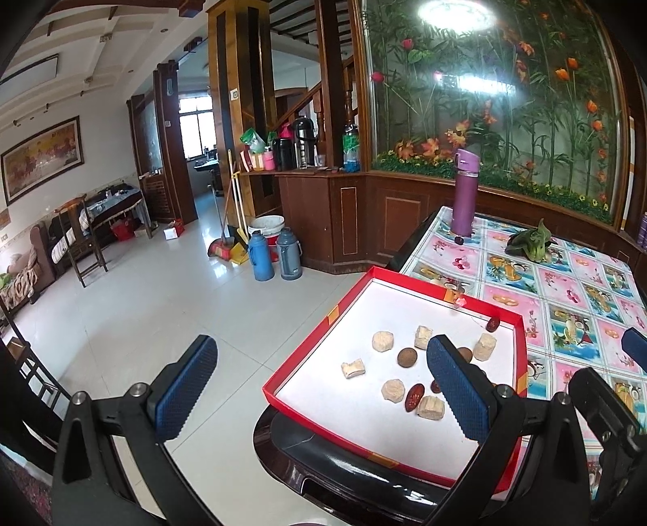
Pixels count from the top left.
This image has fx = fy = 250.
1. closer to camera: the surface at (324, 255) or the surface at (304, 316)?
The surface at (304, 316).
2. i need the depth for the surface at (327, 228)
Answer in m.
1.65 metres.
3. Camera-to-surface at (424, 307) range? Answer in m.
0.34 metres.
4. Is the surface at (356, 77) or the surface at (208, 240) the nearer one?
The surface at (356, 77).
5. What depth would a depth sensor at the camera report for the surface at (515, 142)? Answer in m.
0.95 metres.
